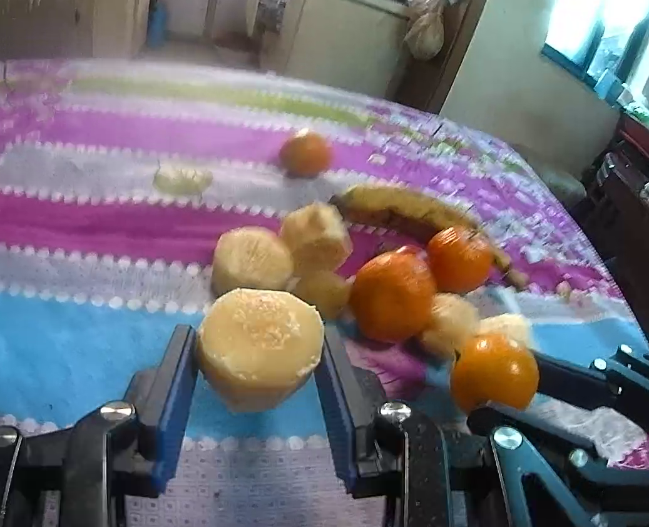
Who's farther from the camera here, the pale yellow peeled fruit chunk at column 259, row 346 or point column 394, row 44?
point column 394, row 44
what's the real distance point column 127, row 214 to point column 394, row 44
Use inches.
59.3in
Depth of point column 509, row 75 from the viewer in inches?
49.9in
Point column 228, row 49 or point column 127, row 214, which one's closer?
point column 127, row 214
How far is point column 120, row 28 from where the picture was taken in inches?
53.5in
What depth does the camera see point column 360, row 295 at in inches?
7.1in
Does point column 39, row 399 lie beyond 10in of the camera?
no
